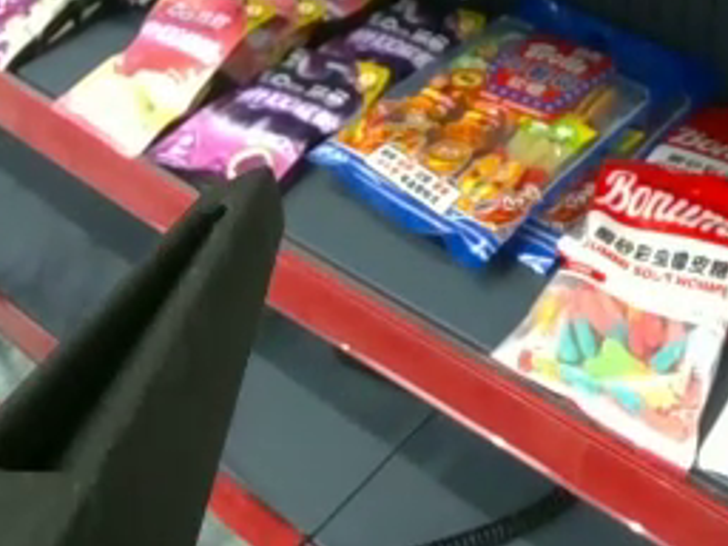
How far apart are the spot at pixel x=399, y=55 and the spot at pixel x=89, y=419 in real space, point to point in inches? Format: JSON
=> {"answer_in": 25.7}
Give the depth of the spot at pixel x=89, y=419 relative to the camera. Give it in inches. Format: JSON
=> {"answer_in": 3.7}
So how far is the spot at pixel x=627, y=109 from the spot at pixel x=368, y=231 in inches? Format: JSON
=> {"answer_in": 7.6}
What's farther from the viewpoint: the spot at pixel x=661, y=200 or the spot at pixel x=399, y=55? Format: JSON
=> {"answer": "spot at pixel x=399, y=55"}
What depth does the camera see the spot at pixel x=72, y=282 at in inches? Format: JSON
=> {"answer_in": 46.0}
